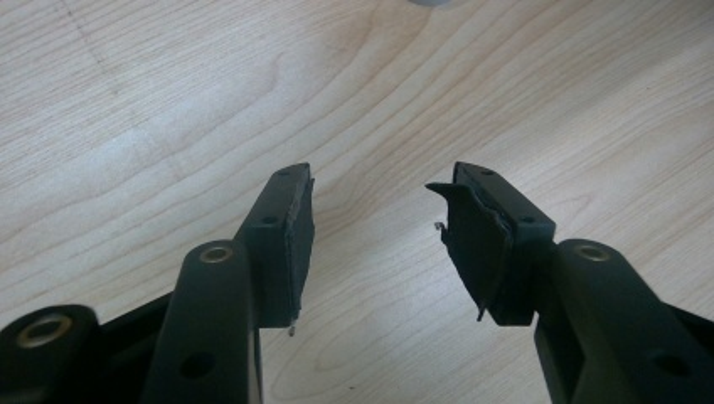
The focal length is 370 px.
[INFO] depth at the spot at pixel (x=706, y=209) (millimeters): 185
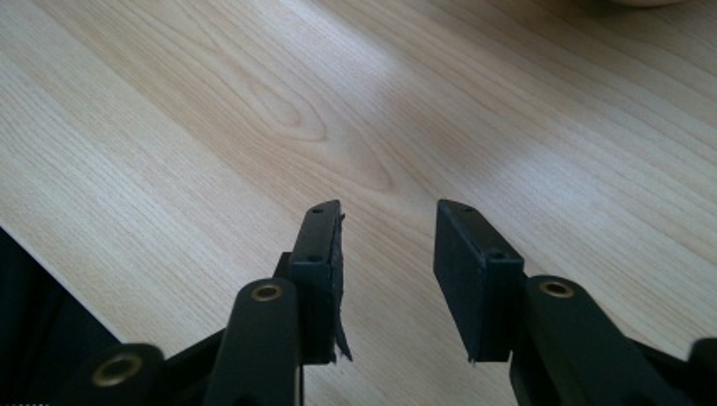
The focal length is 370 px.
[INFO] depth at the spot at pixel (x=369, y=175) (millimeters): 159
